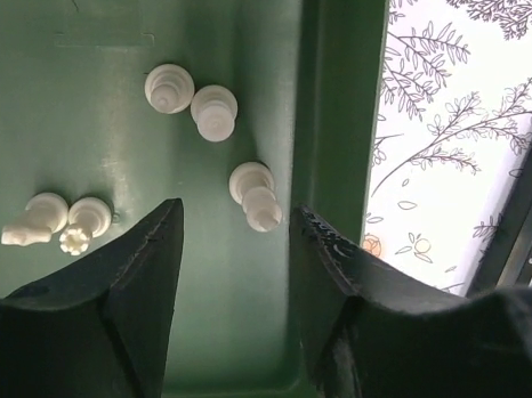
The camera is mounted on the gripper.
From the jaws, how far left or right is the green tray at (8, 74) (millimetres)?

Left 92 millimetres.

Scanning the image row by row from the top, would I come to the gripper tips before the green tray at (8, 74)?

No.

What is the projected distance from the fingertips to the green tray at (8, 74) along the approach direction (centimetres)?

5.7 centimetres.

